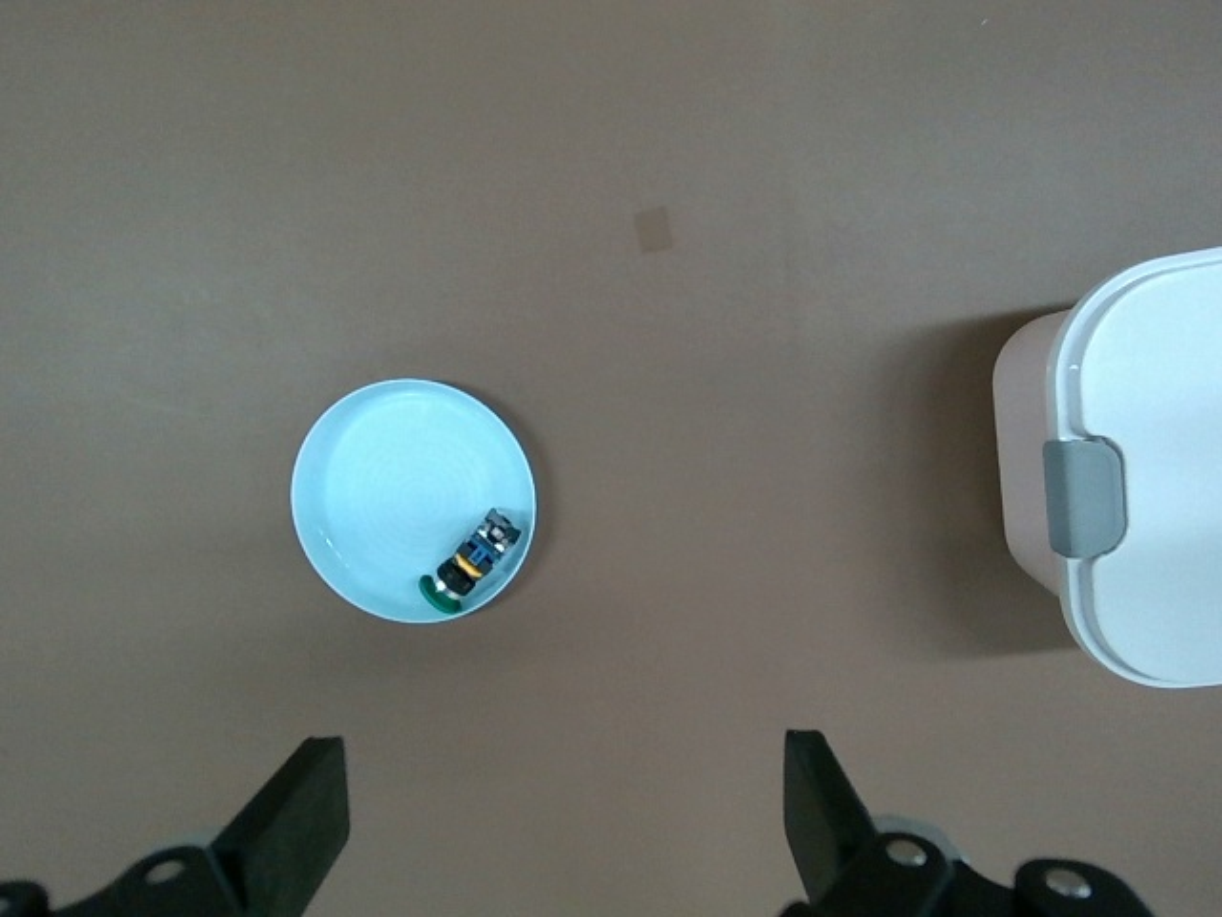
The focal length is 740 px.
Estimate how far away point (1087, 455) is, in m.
0.39
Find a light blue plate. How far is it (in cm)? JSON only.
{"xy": [373, 488], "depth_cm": 56.5}
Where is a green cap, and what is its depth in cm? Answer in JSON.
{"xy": [468, 560], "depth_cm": 53.5}
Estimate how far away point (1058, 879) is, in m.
0.10
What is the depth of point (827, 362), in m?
0.54
